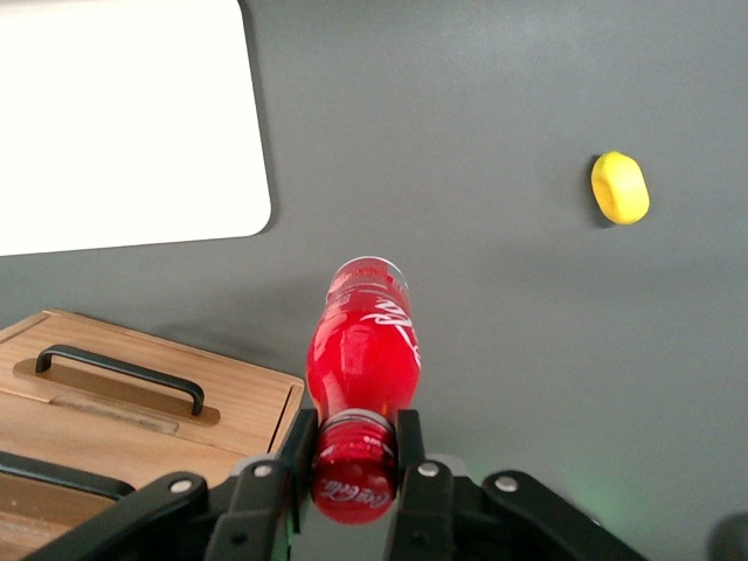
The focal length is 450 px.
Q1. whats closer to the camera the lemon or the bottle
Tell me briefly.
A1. Should be the bottle.

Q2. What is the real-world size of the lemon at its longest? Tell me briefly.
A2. Probably 0.083 meters.

